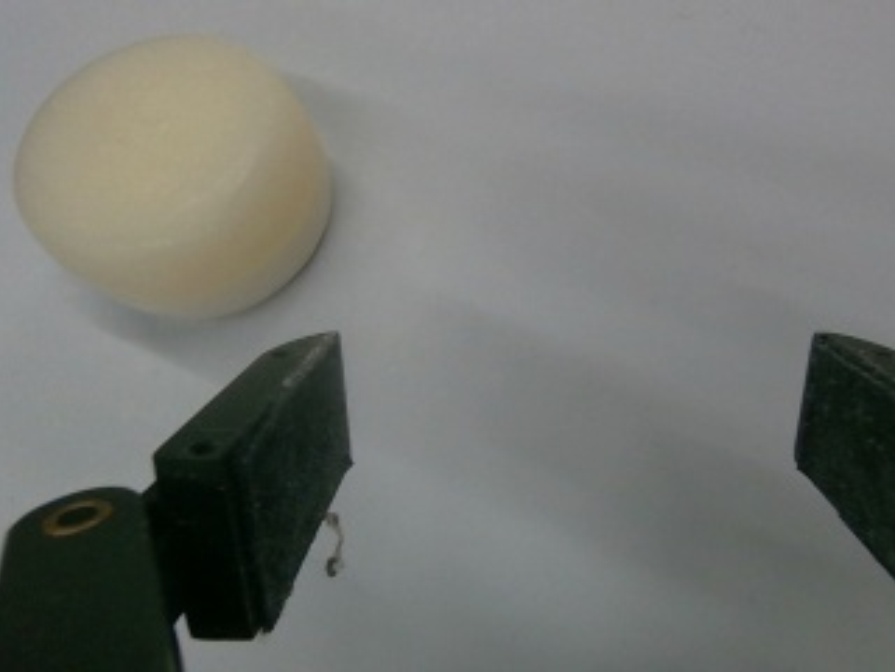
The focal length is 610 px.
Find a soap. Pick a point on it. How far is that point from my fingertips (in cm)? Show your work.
Where the fingertips would meet: pixel (572, 371), depth ≈ 11.2 cm
Soap: pixel (169, 175), depth ≈ 13.0 cm
Forward = object depth - fingertip depth = 13.0 - 11.2 = 1.8 cm
Right of the fingertips ≈ -8.5 cm
Down from the fingertips ≈ -4.1 cm
Total distance = √(forward² + right² + down²) = √(1.8² + (-8.5)² + (-4.1)²) = 9.6 cm
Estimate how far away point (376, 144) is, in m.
0.169
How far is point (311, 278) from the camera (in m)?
0.156
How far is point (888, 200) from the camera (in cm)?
14.8
